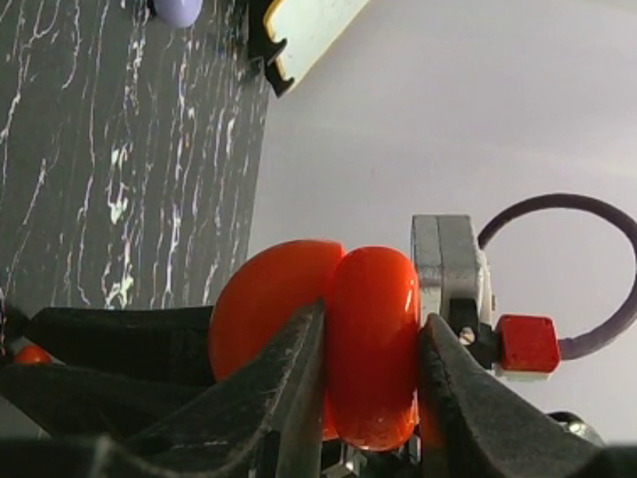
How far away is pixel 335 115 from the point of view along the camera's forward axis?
3.049 ft

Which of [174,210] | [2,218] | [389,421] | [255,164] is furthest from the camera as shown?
[255,164]

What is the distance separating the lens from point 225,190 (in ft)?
2.18

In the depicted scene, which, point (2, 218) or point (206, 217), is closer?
point (2, 218)

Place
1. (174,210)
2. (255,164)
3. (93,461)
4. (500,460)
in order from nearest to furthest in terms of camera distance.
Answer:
(93,461) → (500,460) → (174,210) → (255,164)

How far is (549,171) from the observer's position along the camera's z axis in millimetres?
913

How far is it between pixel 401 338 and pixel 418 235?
0.337 feet

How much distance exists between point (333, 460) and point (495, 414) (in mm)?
148

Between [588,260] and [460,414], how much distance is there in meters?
0.90

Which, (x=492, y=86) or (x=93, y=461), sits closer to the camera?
(x=93, y=461)

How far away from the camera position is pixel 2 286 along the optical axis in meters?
0.25

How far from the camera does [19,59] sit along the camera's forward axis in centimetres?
23.6

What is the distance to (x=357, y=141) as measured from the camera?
92.6 cm

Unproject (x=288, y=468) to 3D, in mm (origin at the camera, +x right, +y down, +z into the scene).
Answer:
(-4, 29, 85)

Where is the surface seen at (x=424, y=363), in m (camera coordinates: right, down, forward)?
(0.018, 0.022, 0.113)

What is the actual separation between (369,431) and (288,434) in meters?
0.06

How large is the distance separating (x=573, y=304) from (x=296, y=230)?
0.40 meters

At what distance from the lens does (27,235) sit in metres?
0.26

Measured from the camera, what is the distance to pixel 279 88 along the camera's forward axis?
0.80 meters

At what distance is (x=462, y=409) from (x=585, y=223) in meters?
0.90

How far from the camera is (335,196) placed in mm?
922

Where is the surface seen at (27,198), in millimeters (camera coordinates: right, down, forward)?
(-108, -15, 257)

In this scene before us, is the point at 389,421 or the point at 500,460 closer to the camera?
the point at 500,460
